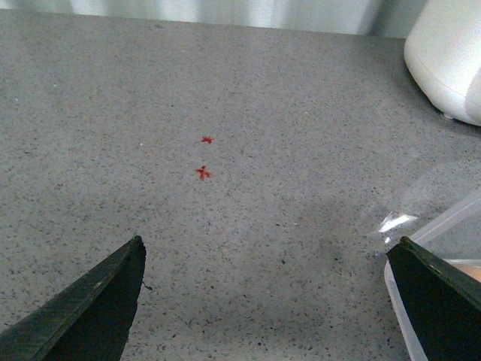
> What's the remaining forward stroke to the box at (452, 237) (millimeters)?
128 mm
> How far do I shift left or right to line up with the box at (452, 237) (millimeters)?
Right 180 mm
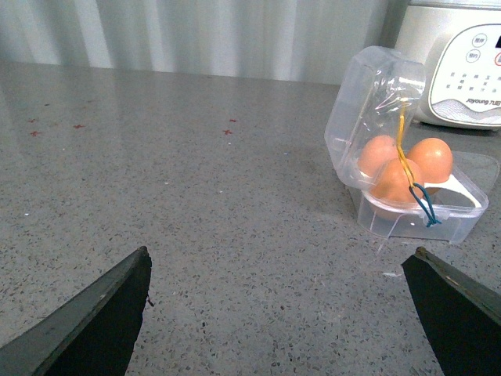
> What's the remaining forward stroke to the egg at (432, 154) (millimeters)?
185 mm
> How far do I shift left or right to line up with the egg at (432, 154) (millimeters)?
Right 158 mm
